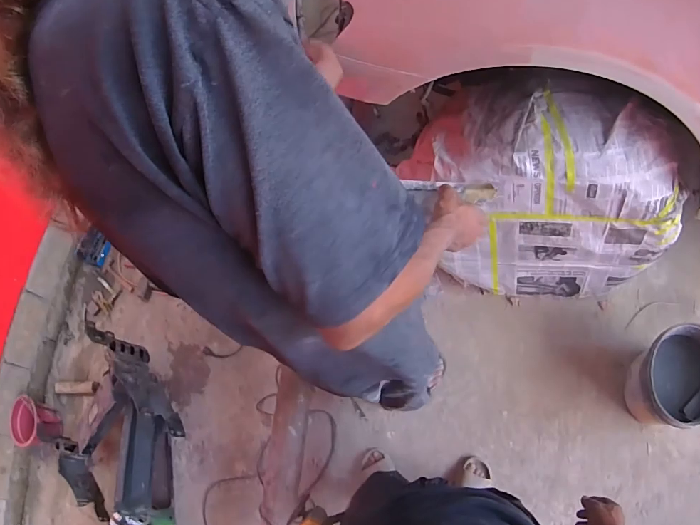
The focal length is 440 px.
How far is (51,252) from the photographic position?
6.158 feet

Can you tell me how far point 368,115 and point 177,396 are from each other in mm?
1596

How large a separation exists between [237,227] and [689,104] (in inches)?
30.78

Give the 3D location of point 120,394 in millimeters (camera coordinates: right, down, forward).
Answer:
(-950, 536, 1559)

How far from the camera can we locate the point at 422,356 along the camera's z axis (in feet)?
2.067

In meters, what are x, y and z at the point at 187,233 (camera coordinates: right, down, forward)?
(-0.118, -0.022, 0.302)

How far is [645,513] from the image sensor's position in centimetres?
103.4

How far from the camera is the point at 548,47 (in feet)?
1.978

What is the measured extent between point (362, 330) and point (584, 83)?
33.00 inches

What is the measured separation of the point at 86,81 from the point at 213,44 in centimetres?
8.1

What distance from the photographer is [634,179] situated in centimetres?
79.1

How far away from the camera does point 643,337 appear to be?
1282mm

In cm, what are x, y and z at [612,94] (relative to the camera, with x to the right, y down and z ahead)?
(59.6, -39.0, 80.7)

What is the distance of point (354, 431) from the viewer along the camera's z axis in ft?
4.842

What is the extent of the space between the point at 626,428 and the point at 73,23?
1.657 metres

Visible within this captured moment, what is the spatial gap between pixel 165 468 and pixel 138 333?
2.205ft

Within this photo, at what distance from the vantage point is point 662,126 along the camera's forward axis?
78.4cm

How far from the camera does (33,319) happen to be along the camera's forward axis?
1901 mm
